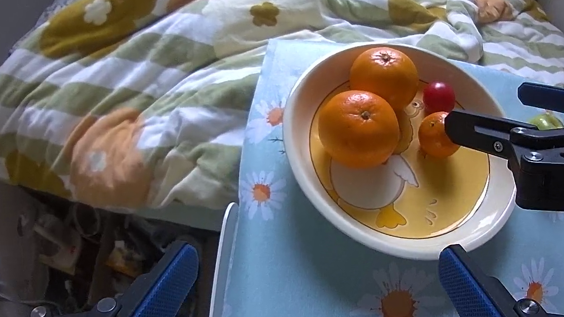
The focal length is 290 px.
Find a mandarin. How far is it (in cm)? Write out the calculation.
Location: (358, 126)
Edges: (318, 129), (398, 129)
Size in the image = 398 − 318 = 80 px
Real size ≈ 5.6 cm
Distance from the camera = focal length × real size / size in the image = 290 × 5.6 / 80 = 20.3 cm
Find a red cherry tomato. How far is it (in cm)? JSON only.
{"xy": [438, 95], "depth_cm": 23.3}
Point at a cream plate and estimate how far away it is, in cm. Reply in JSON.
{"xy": [410, 206], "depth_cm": 20.7}
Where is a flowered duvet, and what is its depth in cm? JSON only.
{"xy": [123, 103], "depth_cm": 47.7}
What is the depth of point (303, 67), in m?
0.282
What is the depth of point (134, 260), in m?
0.592
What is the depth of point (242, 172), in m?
0.216
